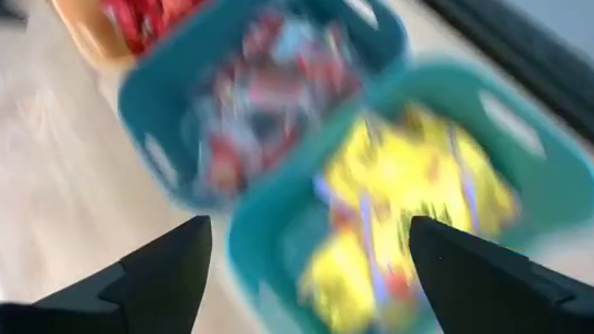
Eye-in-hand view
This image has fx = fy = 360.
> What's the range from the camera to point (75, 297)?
I'd say 5.7 centimeters.
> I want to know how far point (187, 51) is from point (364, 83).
My estimate is 15.1 centimeters.
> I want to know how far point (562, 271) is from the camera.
It's 26.7 centimeters away.
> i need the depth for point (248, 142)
It's roughly 27.5 centimeters from the lens.
